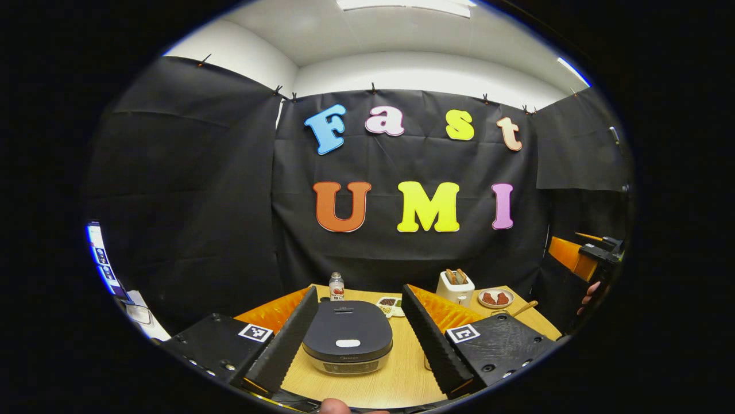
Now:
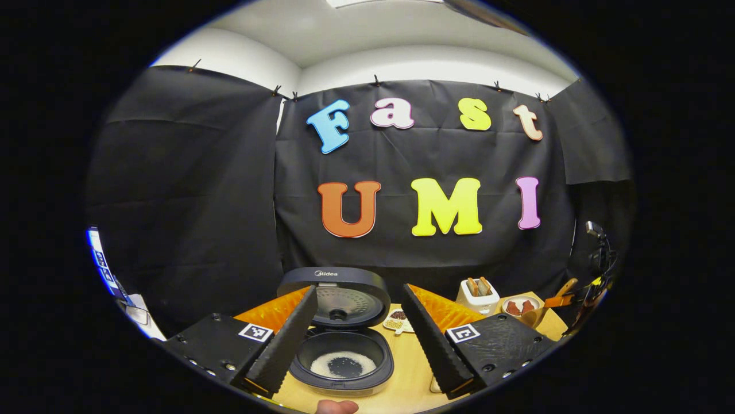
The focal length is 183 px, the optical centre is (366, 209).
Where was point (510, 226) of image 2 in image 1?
[485, 226]
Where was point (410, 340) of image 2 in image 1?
[399, 323]
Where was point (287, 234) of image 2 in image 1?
[282, 228]
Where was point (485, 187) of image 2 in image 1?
[463, 191]
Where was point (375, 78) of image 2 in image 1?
[372, 86]
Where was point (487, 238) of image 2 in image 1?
[464, 236]
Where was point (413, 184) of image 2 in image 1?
[400, 186]
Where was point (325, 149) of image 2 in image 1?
[321, 151]
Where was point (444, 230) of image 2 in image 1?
[426, 227]
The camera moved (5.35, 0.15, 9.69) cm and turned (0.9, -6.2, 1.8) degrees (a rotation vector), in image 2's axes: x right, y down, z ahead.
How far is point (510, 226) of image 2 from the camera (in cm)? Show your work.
In image 1: (485, 226)
Lens distortion: too large to triangulate
Depth by eye ~ 65.2 cm
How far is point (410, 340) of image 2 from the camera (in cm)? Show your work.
In image 1: (399, 323)
Lens distortion: too large to triangulate
Depth by eye ~ 43.0 cm
